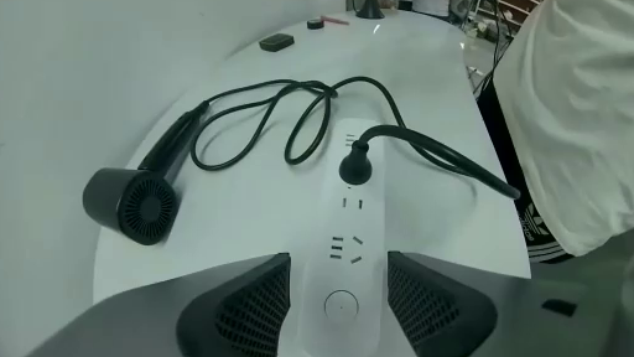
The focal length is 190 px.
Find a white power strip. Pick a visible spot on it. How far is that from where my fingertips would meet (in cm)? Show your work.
Where the fingertips would meet: at (355, 246), depth ≈ 11.0 cm
White power strip: at (342, 299), depth ≈ 11.1 cm
Ahead = object depth - fingertip depth = 11.1 - 11.0 = 0.1 cm
Right of the fingertips ≈ -0.8 cm
Down from the fingertips ≈ 4.2 cm
Distance = sqrt(ahead^2 + right^2 + down^2) = sqrt(0.1^2 + (-0.8)^2 + 4.2^2) = 4.3 cm
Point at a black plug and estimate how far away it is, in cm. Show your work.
Position in the image: (356, 171)
Edges: (347, 183), (368, 149)
Apparent size = sqrt((368 - 347)^2 + (183 - 149)^2) = 40 px
Actual size ≈ 3.3 cm
Depth = focal length * actual size / apparent size = 190 * 3.3 / 40 = 15.7 cm
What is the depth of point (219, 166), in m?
0.20
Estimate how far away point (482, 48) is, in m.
1.65
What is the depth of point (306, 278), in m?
0.12
